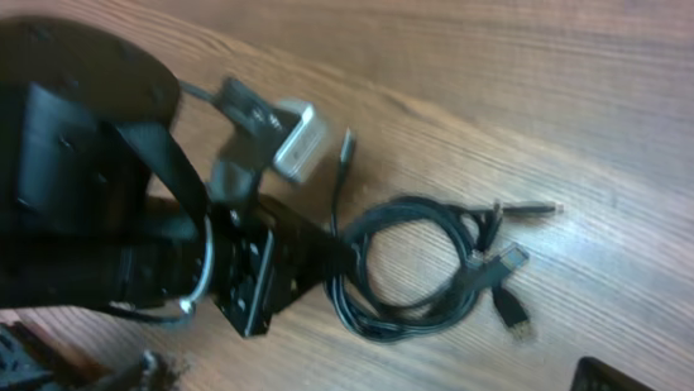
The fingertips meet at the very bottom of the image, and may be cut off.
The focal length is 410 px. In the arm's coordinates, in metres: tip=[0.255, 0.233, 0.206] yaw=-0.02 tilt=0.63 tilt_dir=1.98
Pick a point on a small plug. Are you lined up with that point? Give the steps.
Small plug: at (510, 308)
Going straight down, the gripper lands at: (464, 311)
Error right in the image ≈ 0.031 m
Error up in the image ≈ 0.004 m
Image right, in the arm's axes = (cos(yaw), sin(yaw)) = (cos(-0.02), sin(-0.02)) = (1.000, -0.020)
Image up, in the arm's axes = (-sin(yaw), cos(yaw)) = (0.020, 1.000)
Move = error right × image right + error up × image up = 0.031 × (1.000, -0.020) + 0.004 × (0.020, 1.000) = (0.031, 0.003) m
Target = tip + move = (0.255, 0.233) + (0.031, 0.003) = (0.286, 0.236) m
Distance to move = √(0.031² + 0.003²) = 0.031 m
Lined up (within 0.02 m)? 0.031 ≥ 0.02, so no
